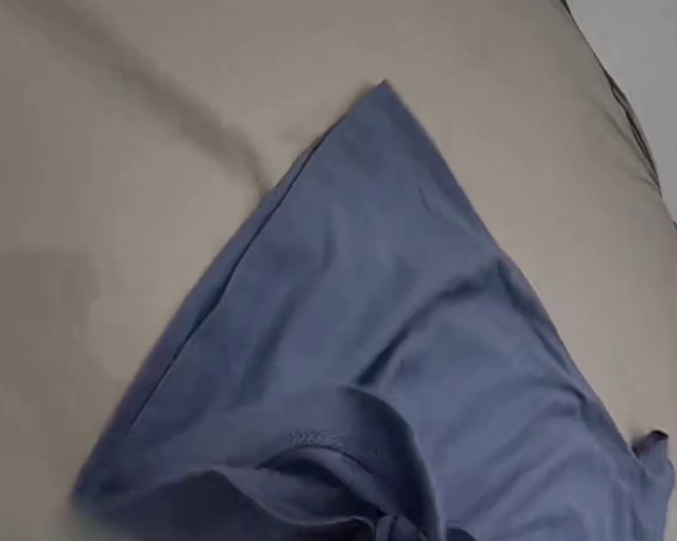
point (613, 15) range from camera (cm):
94.3
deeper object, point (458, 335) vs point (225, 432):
point (458, 335)
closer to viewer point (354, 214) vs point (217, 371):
point (217, 371)
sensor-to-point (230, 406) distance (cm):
19.1
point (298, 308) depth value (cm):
23.2
